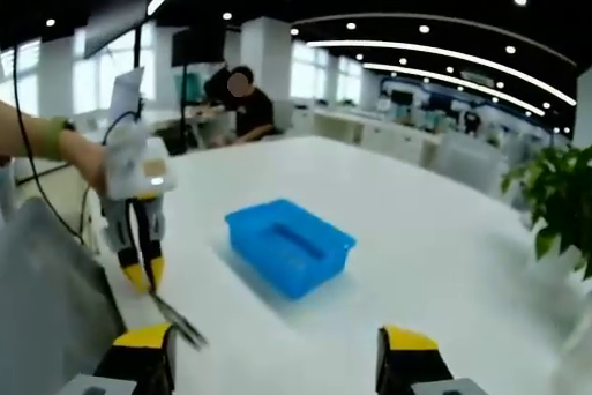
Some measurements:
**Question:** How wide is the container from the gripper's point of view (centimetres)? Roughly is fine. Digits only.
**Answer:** 19

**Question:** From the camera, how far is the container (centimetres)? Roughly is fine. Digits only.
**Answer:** 40

